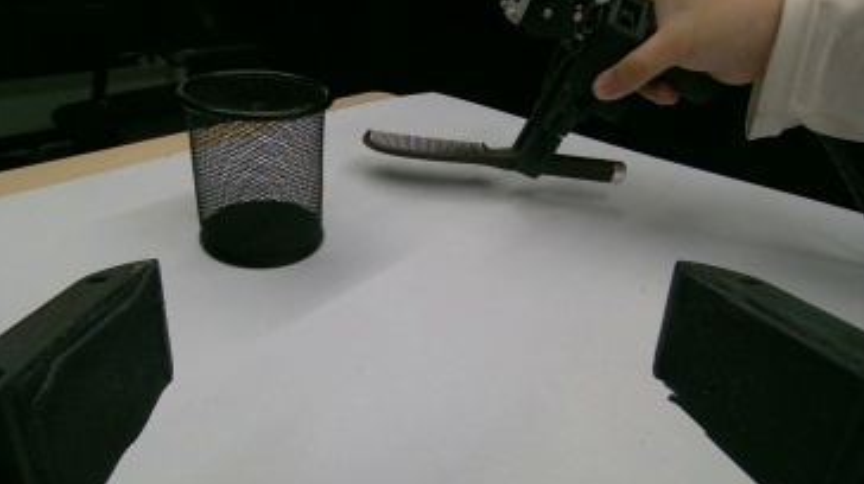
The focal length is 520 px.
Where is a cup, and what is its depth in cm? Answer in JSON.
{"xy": [262, 193], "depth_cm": 29.6}
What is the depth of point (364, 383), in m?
0.251
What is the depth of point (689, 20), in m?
0.321
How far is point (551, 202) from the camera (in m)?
0.438
